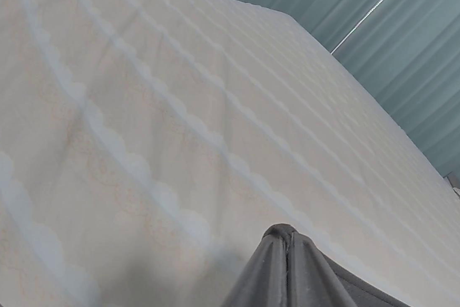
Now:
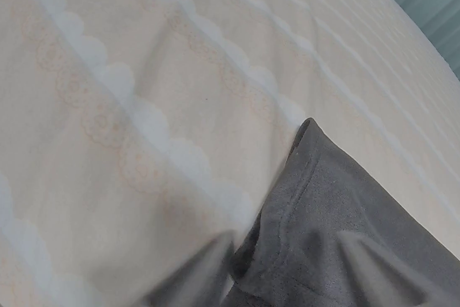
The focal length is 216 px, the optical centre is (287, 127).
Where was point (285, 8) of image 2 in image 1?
[182, 156]
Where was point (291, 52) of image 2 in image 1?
[174, 251]
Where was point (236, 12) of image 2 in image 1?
[95, 194]
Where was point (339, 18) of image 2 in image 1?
[270, 138]
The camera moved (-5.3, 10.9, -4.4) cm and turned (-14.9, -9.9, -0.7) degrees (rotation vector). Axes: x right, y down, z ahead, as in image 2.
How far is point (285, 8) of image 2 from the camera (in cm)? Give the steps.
In image 1: (182, 156)
Lens distortion: too large to triangulate
Depth by eye ≈ 22.1 cm
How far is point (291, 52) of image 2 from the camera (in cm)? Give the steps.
In image 1: (174, 251)
Lens distortion: too large to triangulate
Depth by eye ≈ 18.5 cm
